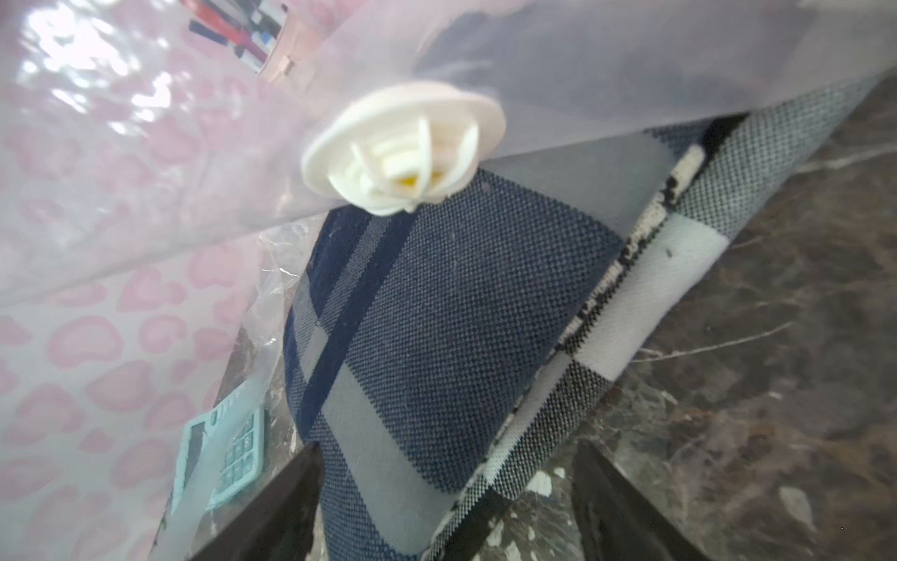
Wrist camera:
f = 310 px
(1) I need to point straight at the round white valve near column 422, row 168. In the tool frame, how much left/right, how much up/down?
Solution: 0.3 in to the left / 3.0 in up
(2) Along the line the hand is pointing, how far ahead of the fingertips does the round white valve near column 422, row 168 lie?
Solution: approx. 1.1 in
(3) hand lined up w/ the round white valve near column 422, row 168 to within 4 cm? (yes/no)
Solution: no
